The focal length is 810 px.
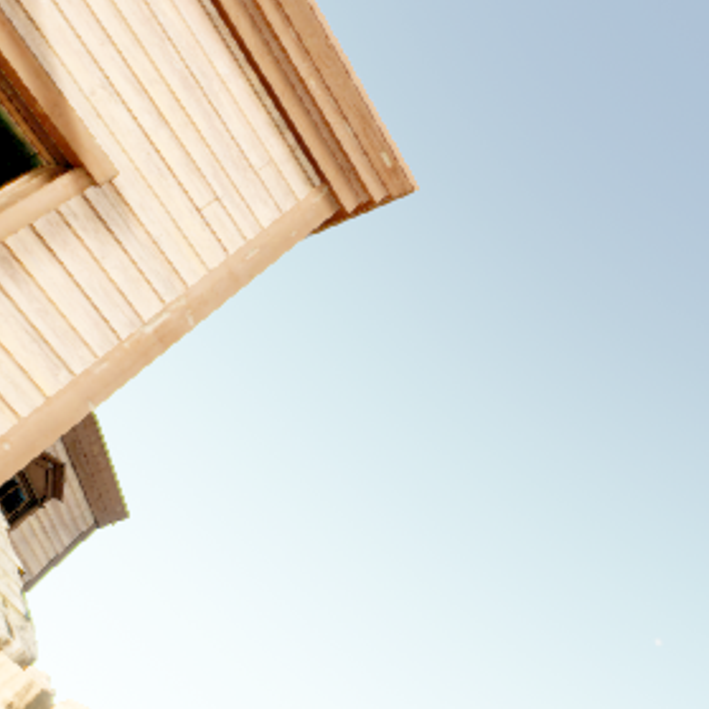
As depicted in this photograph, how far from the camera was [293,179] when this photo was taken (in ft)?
16.7

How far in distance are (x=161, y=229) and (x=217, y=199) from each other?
0.41 m

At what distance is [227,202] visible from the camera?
479 centimetres

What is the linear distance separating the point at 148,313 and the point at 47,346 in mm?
558

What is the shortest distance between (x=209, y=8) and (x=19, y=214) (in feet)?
5.63

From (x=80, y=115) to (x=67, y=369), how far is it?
1.29 m

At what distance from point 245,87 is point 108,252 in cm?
136

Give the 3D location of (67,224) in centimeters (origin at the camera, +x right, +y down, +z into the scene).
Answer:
(-141, -60, 421)

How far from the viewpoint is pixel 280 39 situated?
16.5 ft

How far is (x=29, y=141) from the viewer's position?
14.0 feet

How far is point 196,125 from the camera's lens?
475 cm

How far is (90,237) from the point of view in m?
4.27

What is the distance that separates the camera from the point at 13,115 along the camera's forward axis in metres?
4.22

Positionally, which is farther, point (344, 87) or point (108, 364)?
point (344, 87)

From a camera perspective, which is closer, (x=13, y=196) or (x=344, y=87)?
(x=13, y=196)

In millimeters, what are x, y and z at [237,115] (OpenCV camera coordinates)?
(-656, -1326, 4918)

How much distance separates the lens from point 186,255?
4.59 m

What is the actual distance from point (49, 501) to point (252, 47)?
923 cm

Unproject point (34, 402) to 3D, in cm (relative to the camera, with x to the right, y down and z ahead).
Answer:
(-152, 26, 398)

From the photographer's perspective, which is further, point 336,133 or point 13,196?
point 336,133

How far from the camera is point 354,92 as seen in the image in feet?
17.2
